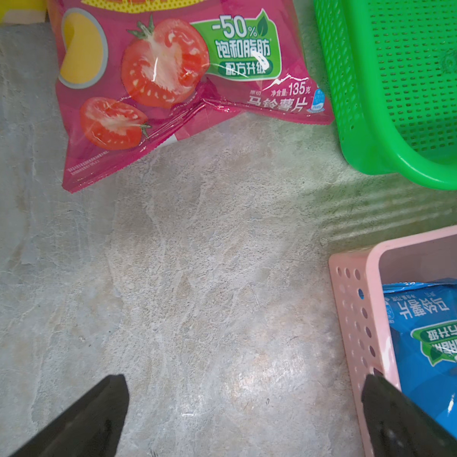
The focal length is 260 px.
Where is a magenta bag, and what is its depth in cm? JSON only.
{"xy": [165, 69], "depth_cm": 15.3}
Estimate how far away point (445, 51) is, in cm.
29.3
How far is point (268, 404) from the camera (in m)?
0.242
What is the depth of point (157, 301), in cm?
22.9
